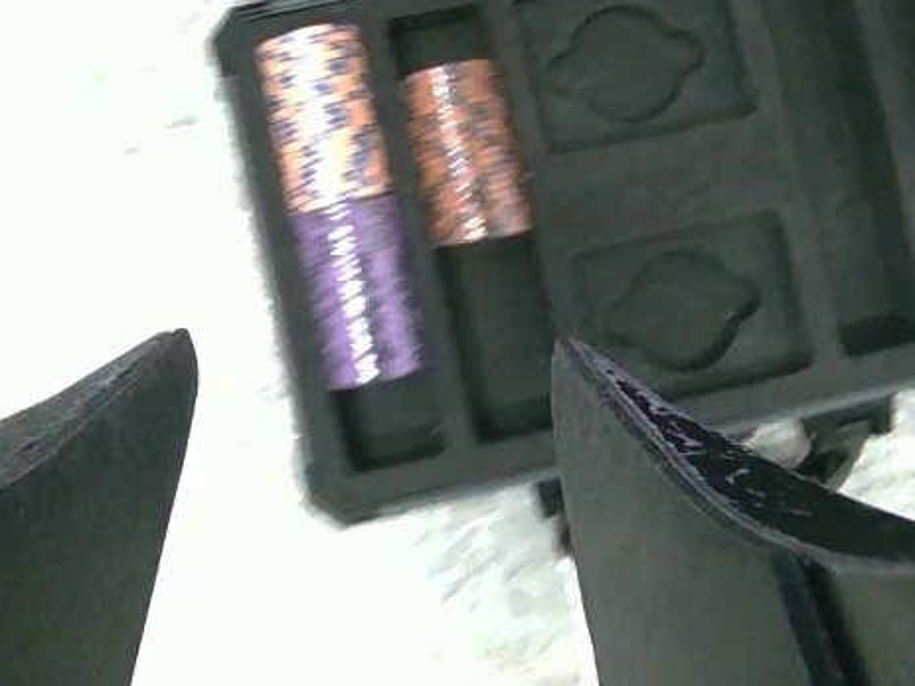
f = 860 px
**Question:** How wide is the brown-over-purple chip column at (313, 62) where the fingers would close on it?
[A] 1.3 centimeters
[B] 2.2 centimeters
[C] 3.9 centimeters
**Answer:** C

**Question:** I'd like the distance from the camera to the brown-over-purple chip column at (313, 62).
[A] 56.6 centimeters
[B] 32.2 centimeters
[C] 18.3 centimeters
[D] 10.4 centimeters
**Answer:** B

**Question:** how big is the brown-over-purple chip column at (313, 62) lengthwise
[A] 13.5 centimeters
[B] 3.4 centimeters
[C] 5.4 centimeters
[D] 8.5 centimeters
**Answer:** A

